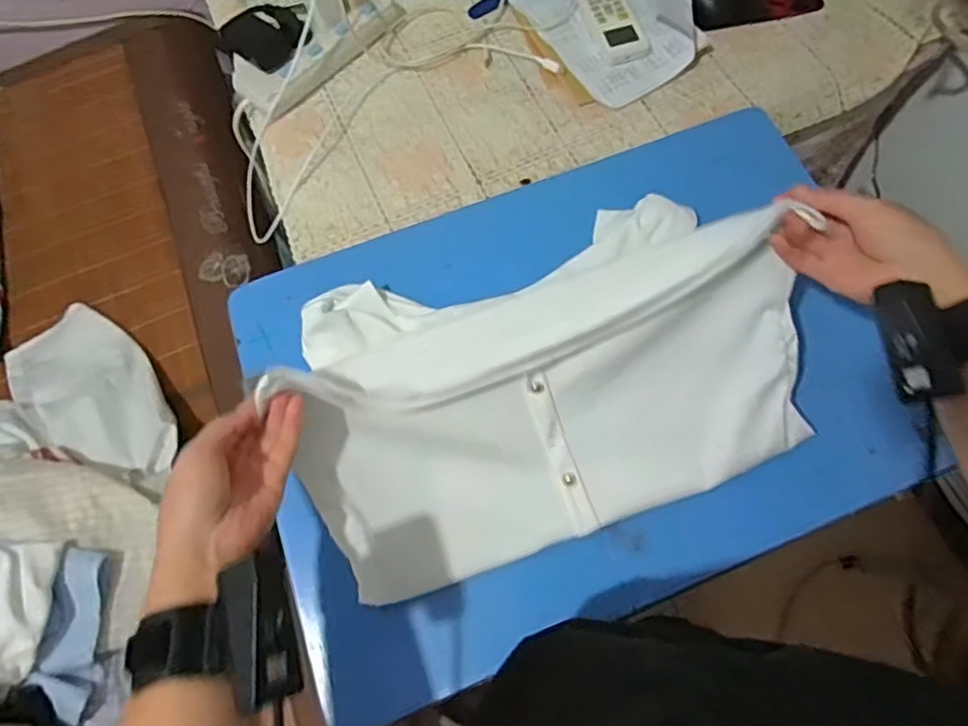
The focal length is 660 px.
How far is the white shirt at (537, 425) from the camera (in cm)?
52.7
